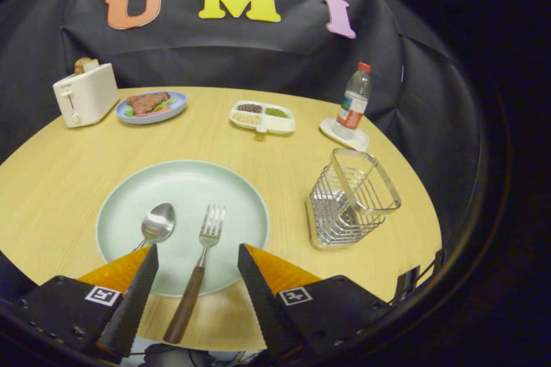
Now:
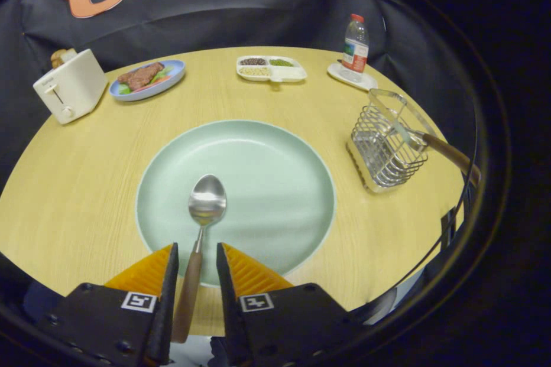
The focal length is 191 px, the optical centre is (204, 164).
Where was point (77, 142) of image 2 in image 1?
[73, 148]
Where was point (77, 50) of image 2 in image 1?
[100, 62]
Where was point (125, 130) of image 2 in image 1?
[116, 149]
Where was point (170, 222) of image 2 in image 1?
[123, 234]
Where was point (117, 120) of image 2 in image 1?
[114, 137]
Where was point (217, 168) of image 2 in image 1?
[176, 199]
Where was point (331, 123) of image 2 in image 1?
[299, 177]
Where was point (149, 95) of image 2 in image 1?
[146, 122]
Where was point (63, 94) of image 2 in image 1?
[76, 101]
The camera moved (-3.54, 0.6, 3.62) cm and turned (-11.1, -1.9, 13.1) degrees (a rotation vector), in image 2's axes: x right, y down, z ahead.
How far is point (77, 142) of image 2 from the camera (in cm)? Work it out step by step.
In image 1: (73, 148)
Lens distortion: too large to triangulate
Depth by eye ≈ 31.0 cm
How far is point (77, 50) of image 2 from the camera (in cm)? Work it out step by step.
In image 1: (100, 62)
Lens distortion: too large to triangulate
Depth by eye ≈ 54.4 cm
